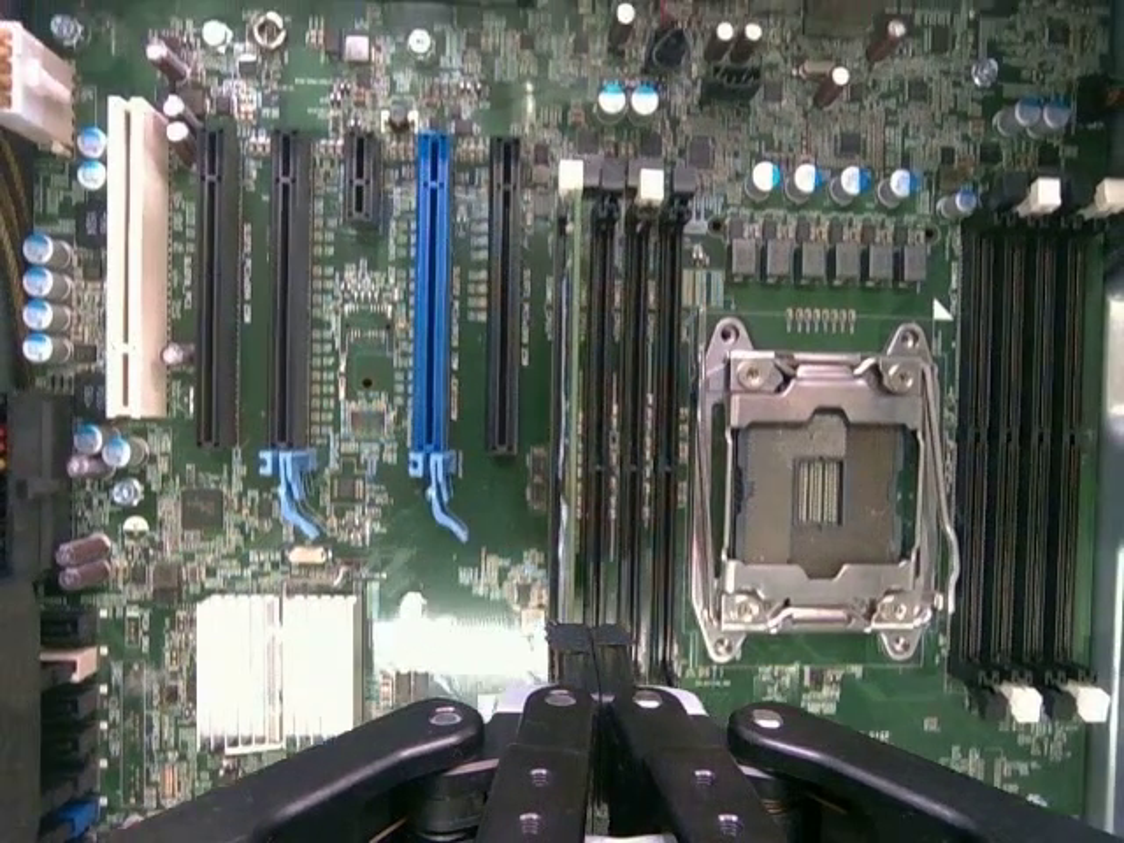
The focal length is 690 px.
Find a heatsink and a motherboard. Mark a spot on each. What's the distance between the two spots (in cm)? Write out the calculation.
Heatsink: at (274, 657), depth ≈ 19.4 cm
Motherboard: at (453, 325), depth ≈ 20.4 cm
Gap across the image ≈ 10.7 cm
Depth gap = 20.4 - 19.4 = 1.0 cm
Distance = √(gap across the image² + depth gap²) = √(10.7² + 1.0²) = 10.7 cm
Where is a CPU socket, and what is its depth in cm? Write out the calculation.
Position in the image: (829, 492)
Edge pixels: (824, 353), (824, 631)
Apparent span = 631 - 353 = 278 px
True span ≈ 8.3 cm
Distance from the camera = focal length × true span / apparent span = 690 × 8.3 / 278 = 20.6 cm
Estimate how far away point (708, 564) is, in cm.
20.7
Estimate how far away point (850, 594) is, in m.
0.207
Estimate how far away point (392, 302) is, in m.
0.203
